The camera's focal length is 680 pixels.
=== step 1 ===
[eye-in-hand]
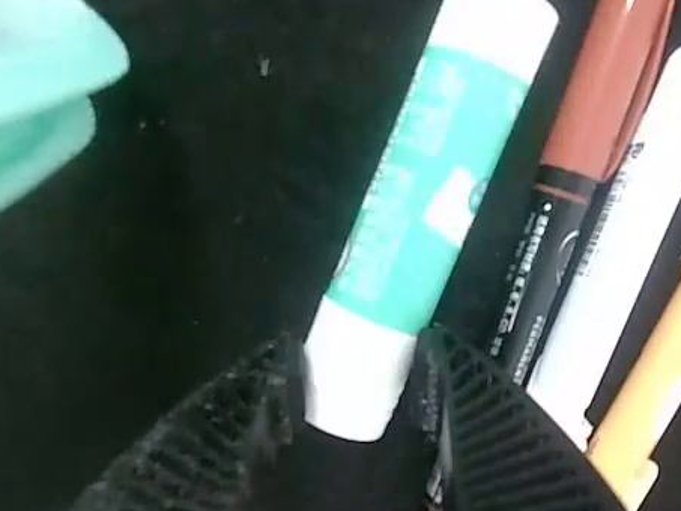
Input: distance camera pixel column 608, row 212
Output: 12.1 centimeters
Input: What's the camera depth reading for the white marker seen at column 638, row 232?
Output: 11.9 centimeters
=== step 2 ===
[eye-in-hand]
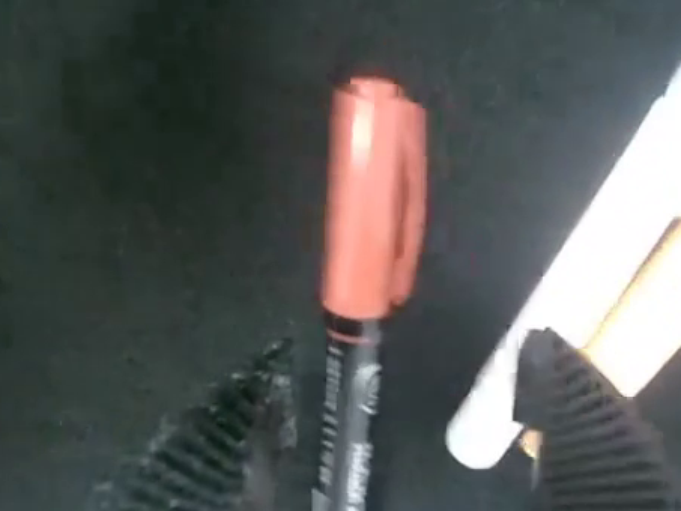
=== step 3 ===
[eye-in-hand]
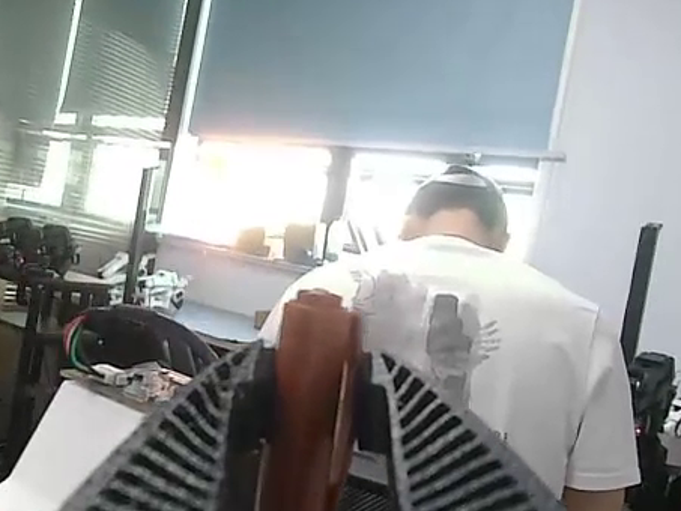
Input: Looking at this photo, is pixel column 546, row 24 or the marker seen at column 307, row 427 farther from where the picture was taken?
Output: Pixel column 546, row 24
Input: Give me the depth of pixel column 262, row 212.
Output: 271.8 centimeters
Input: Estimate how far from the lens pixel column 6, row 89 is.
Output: 265.3 centimeters
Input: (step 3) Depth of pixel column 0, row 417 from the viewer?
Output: 247.8 centimeters
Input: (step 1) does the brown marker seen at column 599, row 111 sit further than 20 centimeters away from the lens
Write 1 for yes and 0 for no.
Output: 0
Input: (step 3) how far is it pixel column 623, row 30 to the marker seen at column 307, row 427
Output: 216.5 centimeters
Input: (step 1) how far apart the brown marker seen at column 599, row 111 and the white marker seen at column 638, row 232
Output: 2.3 centimeters
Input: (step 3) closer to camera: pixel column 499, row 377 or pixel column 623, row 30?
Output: Pixel column 499, row 377
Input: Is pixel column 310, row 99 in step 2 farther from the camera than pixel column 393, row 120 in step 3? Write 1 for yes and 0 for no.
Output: 0
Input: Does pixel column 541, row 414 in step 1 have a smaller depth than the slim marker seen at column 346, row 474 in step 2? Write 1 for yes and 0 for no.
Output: 1
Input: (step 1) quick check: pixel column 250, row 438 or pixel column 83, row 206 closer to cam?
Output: Pixel column 250, row 438
